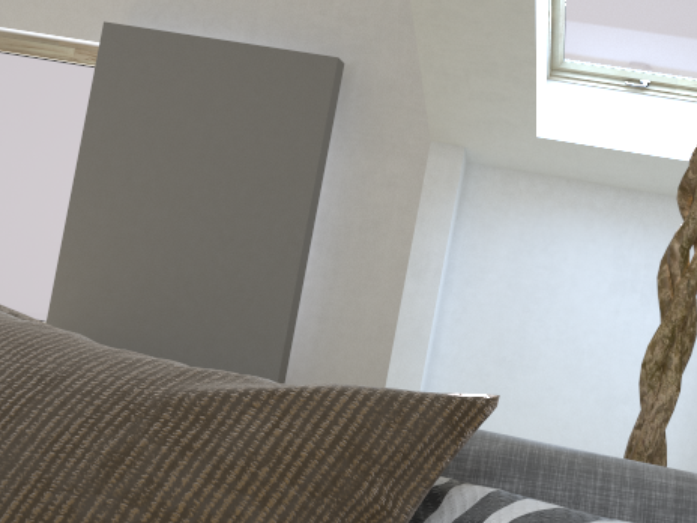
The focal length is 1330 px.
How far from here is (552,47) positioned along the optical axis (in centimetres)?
708

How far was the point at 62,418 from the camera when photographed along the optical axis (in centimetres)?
94

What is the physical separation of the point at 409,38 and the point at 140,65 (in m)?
1.76

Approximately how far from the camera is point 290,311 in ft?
27.7

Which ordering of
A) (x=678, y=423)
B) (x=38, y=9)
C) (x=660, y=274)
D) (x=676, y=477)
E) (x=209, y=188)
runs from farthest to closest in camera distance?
1. (x=38, y=9)
2. (x=209, y=188)
3. (x=678, y=423)
4. (x=660, y=274)
5. (x=676, y=477)

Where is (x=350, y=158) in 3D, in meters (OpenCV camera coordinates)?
(0.02, -0.67, 8.75)

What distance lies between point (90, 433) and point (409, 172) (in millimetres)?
7785

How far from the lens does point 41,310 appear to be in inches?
369

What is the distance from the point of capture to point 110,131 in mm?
8777

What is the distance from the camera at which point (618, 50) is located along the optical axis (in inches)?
276

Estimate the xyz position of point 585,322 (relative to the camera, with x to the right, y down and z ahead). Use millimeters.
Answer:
(1346, 346, 7529)

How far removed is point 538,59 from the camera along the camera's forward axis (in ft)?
21.9

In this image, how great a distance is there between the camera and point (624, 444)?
7443 mm

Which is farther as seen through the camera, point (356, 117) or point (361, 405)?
point (356, 117)

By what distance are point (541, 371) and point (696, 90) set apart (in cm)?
179

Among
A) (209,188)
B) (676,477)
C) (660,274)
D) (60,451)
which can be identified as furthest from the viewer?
(209,188)

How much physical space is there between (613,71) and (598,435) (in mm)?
2031

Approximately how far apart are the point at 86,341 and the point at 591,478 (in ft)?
1.36

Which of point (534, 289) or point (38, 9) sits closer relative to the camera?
point (534, 289)

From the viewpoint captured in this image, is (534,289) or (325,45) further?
(325,45)

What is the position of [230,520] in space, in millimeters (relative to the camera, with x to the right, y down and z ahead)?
(-78, 172, 889)

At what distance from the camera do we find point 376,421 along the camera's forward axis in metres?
0.96

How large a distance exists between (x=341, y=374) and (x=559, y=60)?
2.63 m
